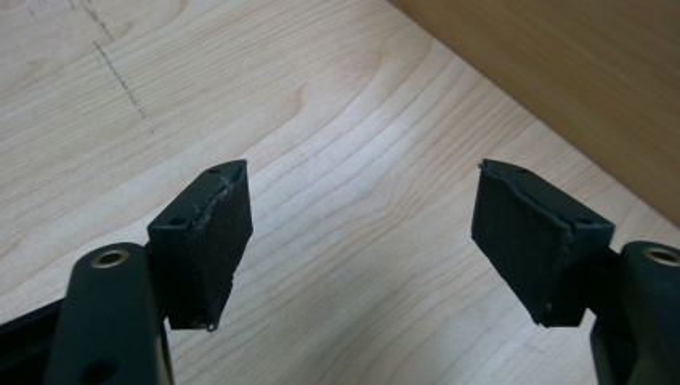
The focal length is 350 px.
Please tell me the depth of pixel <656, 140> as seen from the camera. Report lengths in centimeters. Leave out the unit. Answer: 13
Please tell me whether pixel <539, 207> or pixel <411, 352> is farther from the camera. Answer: pixel <411, 352>
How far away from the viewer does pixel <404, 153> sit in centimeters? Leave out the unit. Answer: 16
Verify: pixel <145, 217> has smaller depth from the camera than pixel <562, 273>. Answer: no
